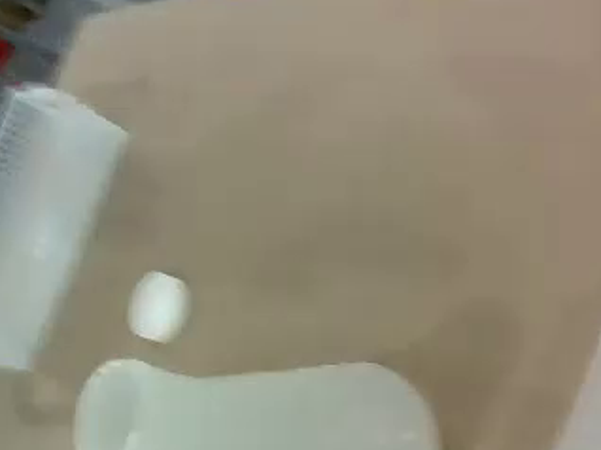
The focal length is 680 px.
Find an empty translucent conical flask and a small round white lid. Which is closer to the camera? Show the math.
Empty translucent conical flask: pixel (263, 435), depth ≈ 26.7 cm
Small round white lid: pixel (155, 307), depth ≈ 53.0 cm
Compare the depths: 26.7 < 53.0
Closer: empty translucent conical flask
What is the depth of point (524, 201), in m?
0.324
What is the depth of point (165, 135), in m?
0.614
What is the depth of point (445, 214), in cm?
36.1
